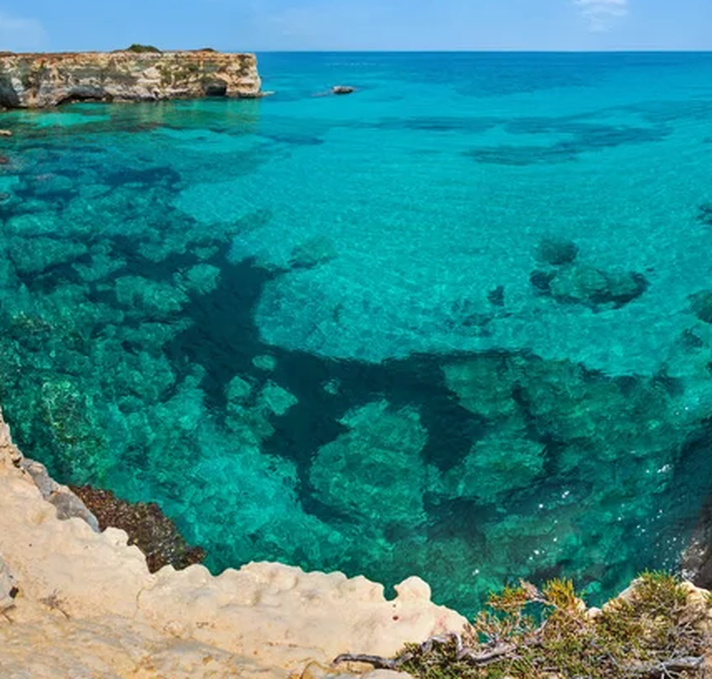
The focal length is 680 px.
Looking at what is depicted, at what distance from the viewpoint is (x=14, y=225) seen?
28063 mm

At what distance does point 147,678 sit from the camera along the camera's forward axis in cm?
560

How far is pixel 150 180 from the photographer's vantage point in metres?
36.3

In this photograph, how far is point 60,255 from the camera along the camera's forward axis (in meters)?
24.9

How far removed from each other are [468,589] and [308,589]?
5.14 metres

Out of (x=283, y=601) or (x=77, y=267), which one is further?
(x=77, y=267)

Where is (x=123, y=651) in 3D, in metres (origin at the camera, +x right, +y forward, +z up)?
(-1.92, 5.90, -2.58)

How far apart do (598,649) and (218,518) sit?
8.92 meters

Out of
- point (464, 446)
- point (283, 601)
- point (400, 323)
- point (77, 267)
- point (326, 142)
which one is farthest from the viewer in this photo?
point (326, 142)

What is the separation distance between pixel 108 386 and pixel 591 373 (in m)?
11.8

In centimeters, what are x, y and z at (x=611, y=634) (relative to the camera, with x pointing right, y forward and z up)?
(208, 566, -239)

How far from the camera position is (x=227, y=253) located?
2565 centimetres

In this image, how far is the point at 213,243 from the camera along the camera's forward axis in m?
26.7

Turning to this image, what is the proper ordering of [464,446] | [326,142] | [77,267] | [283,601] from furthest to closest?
1. [326,142]
2. [77,267]
3. [464,446]
4. [283,601]

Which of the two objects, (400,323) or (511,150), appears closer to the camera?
(400,323)

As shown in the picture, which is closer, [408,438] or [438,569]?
[438,569]

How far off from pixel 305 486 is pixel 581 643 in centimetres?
887

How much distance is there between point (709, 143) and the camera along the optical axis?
4391 centimetres

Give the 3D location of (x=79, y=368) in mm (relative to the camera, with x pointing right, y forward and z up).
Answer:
(-6896, 17268, -702)

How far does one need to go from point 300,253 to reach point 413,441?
492 inches

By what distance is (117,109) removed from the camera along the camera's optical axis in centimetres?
6101

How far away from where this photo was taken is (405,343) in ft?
61.6

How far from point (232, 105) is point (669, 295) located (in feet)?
178
